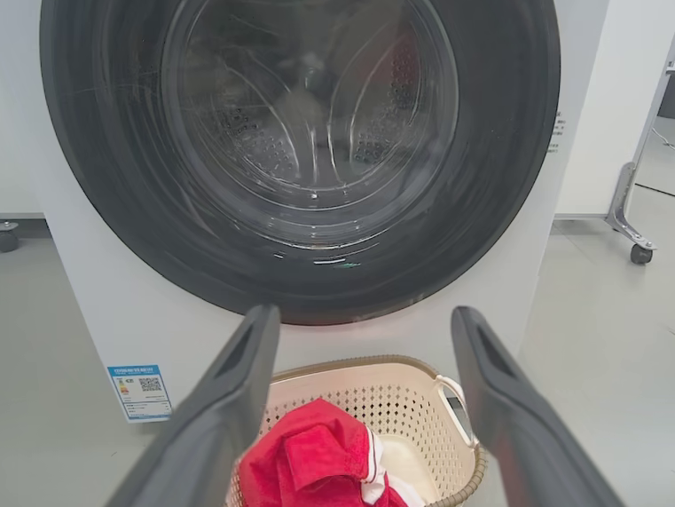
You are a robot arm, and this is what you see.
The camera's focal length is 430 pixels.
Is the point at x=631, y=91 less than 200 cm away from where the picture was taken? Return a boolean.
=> true
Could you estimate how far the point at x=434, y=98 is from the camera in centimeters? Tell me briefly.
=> 44.6 cm from the camera.
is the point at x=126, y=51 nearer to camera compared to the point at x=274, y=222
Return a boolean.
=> true
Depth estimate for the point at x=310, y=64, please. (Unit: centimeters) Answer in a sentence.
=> Its depth is about 44.4 cm.
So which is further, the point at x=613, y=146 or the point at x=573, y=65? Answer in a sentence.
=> The point at x=613, y=146 sits farther back.
